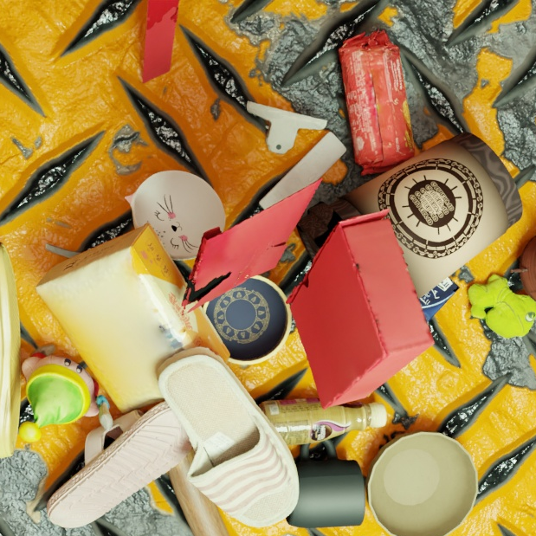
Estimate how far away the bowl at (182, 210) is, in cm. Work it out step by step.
Edges: (129, 196), (193, 259)
Physical size ≈ 11.0 cm
Size in the image = √((193 − 129)² + (259 − 196)²) = 90 px
Focal length ≈ 790 px
Distance = focal length × physical size ÷ size in the image = 790 × 11.0 ÷ 90 = 96.6 cm
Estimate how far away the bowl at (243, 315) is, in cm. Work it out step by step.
Edges: (235, 287), (272, 356)
Physical size ≈ 9.9 cm
Size in the image = √((272 − 235)² + (356 − 287)²) = 78 px
Distance = focal length × physical size ÷ size in the image = 790 × 9.9 ÷ 78 = 100.3 cm
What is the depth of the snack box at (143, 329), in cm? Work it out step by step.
Edges: (69, 258), (159, 400)
Physical size ≈ 19.7 cm
Size in the image = √((159 − 69)² + (400 − 258)²) = 168 px
Distance = focal length × physical size ÷ size in the image = 790 × 19.7 ÷ 168 = 92.6 cm
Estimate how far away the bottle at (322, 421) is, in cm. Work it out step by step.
Edges: (269, 420), (387, 414)
Physical size ≈ 15.5 cm
Size in the image = √((387 − 269)² + (420 − 414)²) = 118 px
Distance = focal length × physical size ÷ size in the image = 790 × 15.5 ÷ 118 = 103.8 cm
